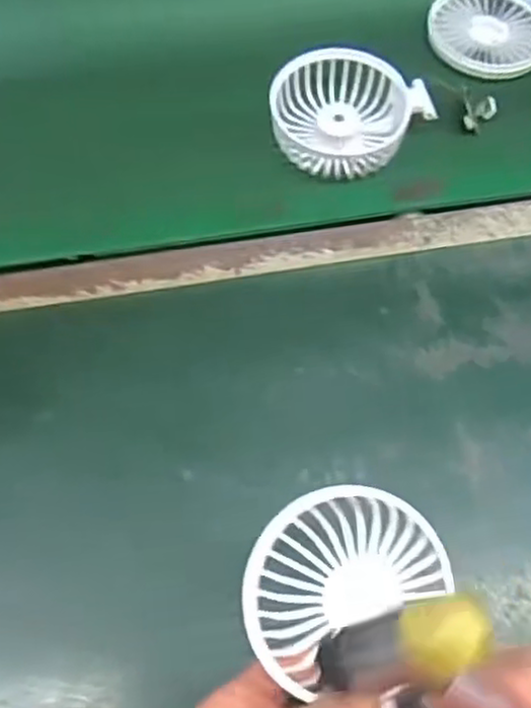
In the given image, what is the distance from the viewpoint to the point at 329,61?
50.6 cm

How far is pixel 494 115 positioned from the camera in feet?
1.65

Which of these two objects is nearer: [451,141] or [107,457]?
[107,457]

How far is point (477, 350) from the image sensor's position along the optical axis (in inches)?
16.43

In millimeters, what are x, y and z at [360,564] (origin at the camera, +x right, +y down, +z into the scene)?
(43, 95, 322)

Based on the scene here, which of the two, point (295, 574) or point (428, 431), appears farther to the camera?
point (428, 431)

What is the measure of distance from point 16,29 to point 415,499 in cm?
72.3

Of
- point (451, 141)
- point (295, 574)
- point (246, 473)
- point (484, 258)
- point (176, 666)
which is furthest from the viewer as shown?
point (451, 141)

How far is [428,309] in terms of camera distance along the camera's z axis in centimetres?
43.3

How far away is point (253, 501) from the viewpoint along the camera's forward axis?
1.273 feet

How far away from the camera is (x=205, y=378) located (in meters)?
0.41

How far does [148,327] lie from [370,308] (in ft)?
0.42

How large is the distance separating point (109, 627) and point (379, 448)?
16.7cm

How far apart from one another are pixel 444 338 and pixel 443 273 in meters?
0.04

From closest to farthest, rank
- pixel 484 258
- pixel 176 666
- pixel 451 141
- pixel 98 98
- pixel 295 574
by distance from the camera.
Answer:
pixel 295 574
pixel 176 666
pixel 484 258
pixel 451 141
pixel 98 98

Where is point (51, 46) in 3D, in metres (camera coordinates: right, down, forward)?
(-0.238, -0.342, 0.865)

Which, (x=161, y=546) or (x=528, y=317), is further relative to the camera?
(x=528, y=317)

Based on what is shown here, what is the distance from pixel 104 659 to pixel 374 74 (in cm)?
40.1

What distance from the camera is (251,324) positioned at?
422mm

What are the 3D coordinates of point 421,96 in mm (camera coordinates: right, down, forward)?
(103, -168, 488)

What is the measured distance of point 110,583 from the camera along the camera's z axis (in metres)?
0.37

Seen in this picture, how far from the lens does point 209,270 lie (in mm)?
452

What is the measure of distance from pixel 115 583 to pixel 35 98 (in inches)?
28.52
